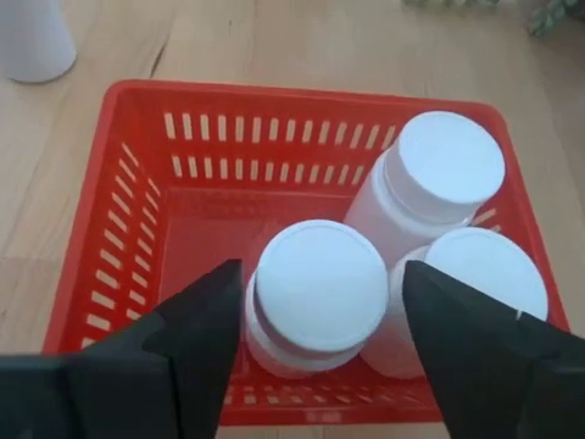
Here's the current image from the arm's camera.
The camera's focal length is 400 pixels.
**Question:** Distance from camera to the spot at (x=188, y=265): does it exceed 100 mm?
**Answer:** Yes

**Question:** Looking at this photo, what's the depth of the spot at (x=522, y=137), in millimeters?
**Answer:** Roughly 233 mm.

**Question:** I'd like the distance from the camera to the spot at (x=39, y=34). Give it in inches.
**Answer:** I'd say 7.5 in.

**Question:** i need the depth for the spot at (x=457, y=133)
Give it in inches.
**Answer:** Maybe 5.4 in.

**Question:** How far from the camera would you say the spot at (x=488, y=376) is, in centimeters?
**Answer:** 7.0 cm.

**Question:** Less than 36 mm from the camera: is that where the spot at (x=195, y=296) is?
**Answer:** No

